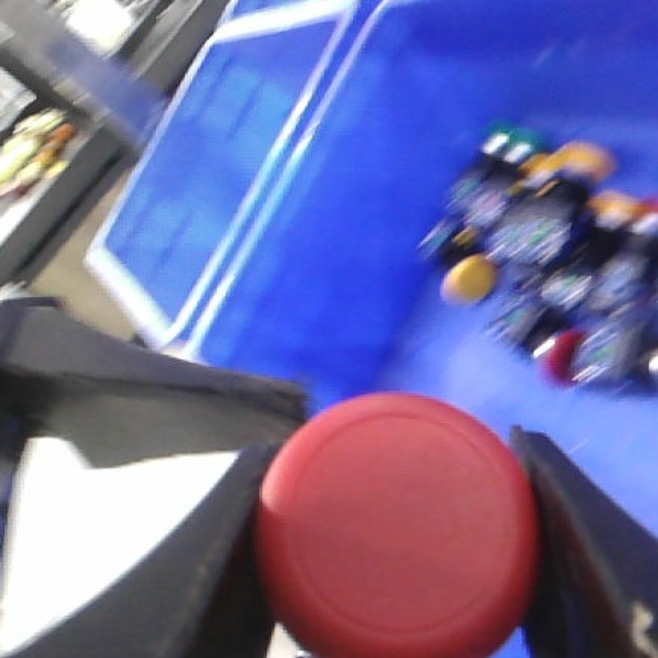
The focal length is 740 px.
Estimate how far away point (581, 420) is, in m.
0.46
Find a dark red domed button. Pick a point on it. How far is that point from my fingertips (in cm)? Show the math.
Where the fingertips would meet: at (401, 495), depth ≈ 11.7 cm
Dark red domed button: at (397, 528), depth ≈ 9.2 cm
Forward = object depth - fingertip depth = 9.2 - 11.7 = -2.5 cm
Right of the fingertips ≈ -0.1 cm
Down from the fingertips ≈ -0.3 cm
Total distance = √(forward² + right² + down²) = √((-2.5)² + (-0.1)² + (-0.3)²) = 2.5 cm
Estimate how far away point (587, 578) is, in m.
0.08
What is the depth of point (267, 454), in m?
0.11
